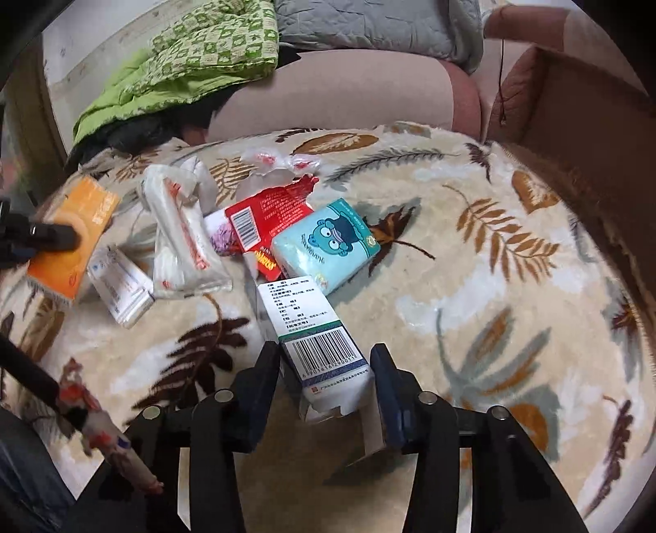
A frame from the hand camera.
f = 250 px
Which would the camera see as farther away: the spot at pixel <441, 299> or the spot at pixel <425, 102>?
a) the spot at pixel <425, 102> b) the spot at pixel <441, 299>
a) the spot at pixel <425, 102>
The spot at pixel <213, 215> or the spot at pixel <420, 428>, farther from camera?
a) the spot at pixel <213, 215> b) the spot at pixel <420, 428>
a) the spot at pixel <213, 215>
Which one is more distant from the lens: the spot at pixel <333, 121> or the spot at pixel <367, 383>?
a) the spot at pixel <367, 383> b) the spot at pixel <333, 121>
b) the spot at pixel <333, 121>
